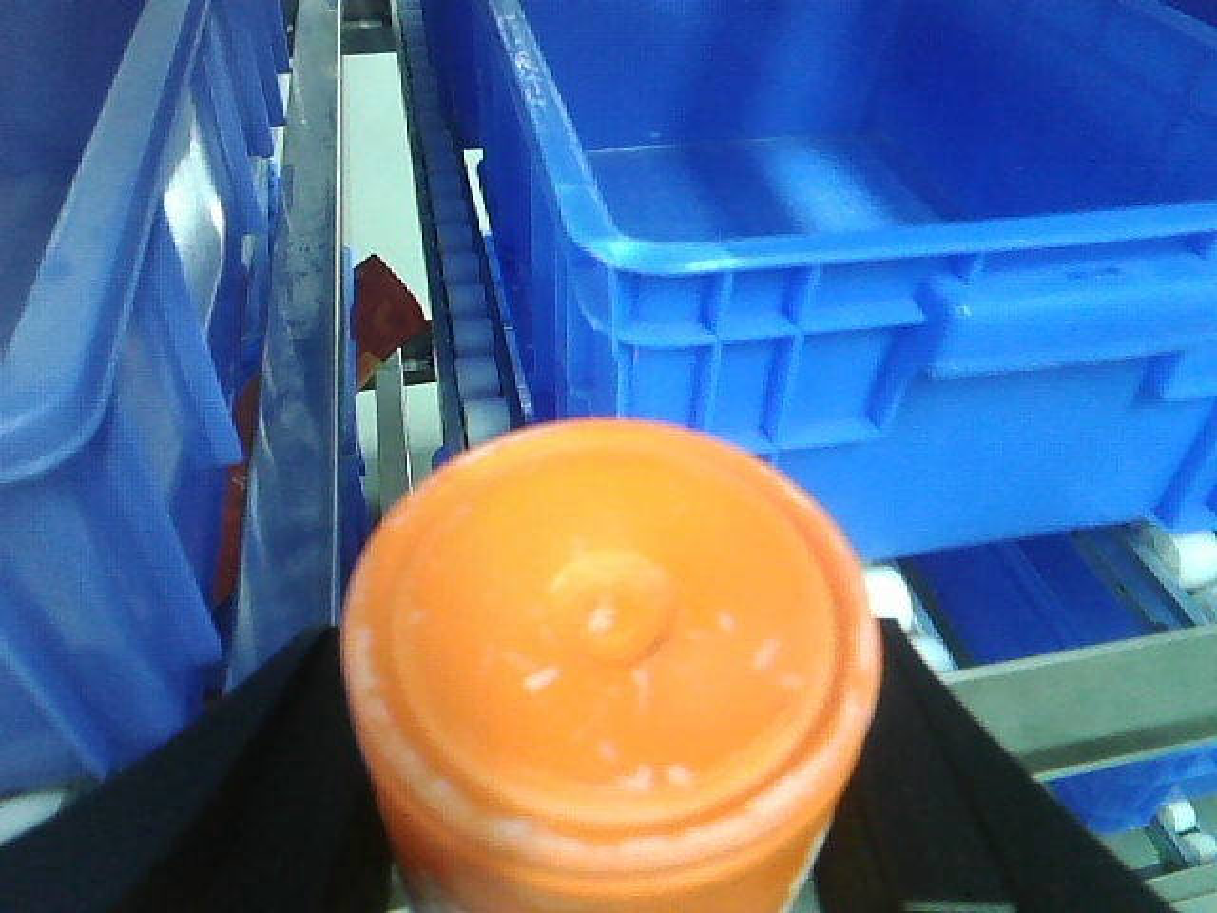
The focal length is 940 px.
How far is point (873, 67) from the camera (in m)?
0.661
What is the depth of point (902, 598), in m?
0.392
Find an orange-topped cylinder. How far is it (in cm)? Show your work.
Pixel: (609, 649)
Endpoints: (343, 665), (881, 665)
Size in pixels = 881 - 343 = 538 px
Physical size ≈ 4.8 cm
Distance from the camera = focal length * physical size / size in pixels = 940 * 4.8 / 538 = 8.4 cm
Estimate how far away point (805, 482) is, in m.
0.346
